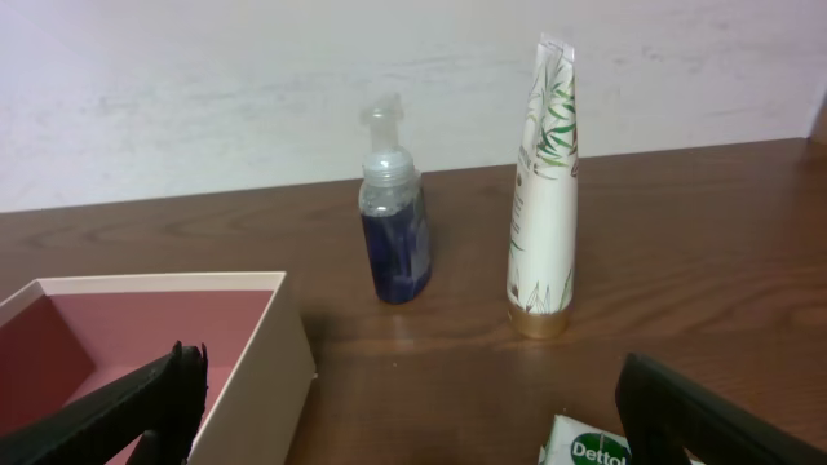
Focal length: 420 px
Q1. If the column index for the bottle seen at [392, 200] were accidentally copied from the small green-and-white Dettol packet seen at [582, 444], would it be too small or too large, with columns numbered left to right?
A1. Too large

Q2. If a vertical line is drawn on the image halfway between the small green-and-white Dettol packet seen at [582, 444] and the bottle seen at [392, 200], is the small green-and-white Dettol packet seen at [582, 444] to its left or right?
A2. Right

